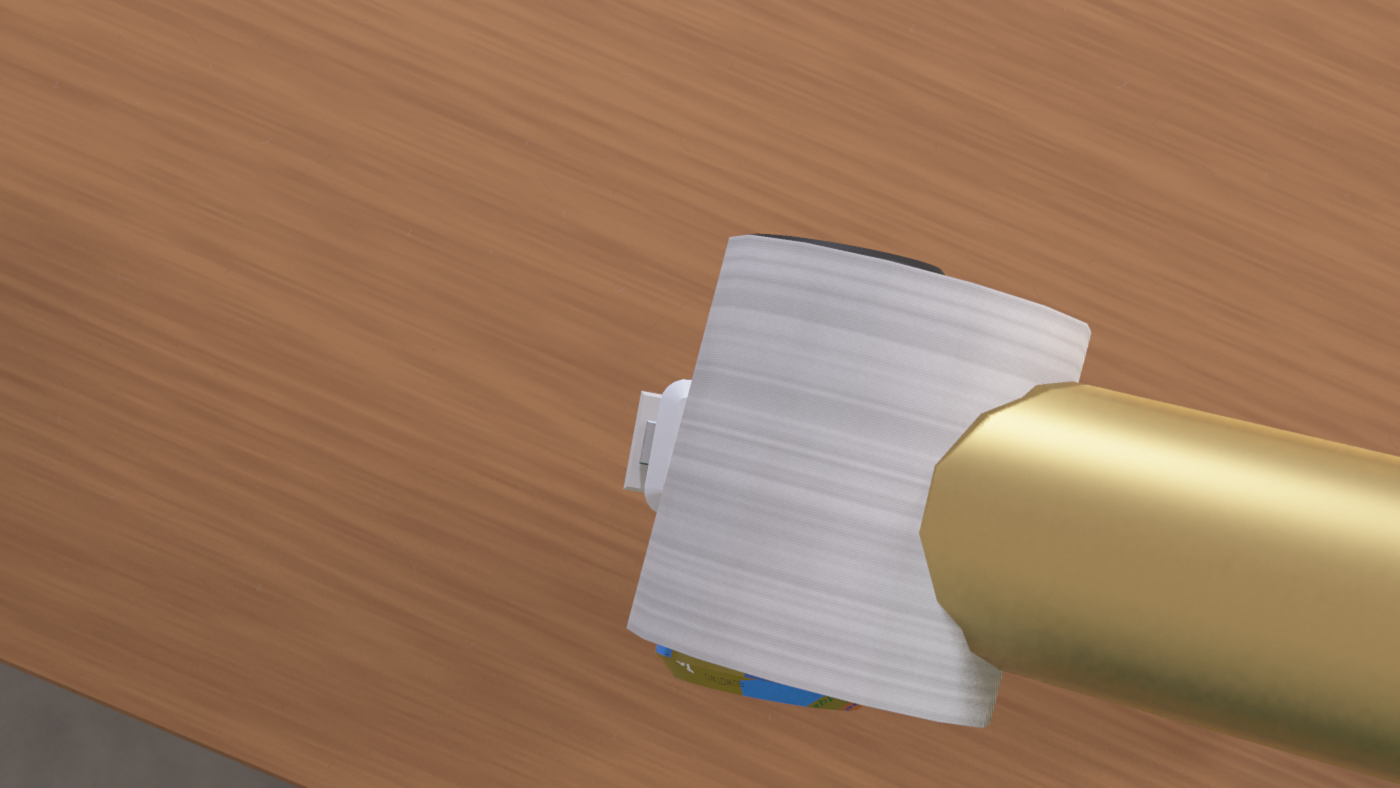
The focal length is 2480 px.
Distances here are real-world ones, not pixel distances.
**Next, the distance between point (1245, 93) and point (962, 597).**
594mm

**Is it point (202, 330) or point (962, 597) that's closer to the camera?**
Point (962, 597)

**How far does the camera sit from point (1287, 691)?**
472mm

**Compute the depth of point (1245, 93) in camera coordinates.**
1042mm

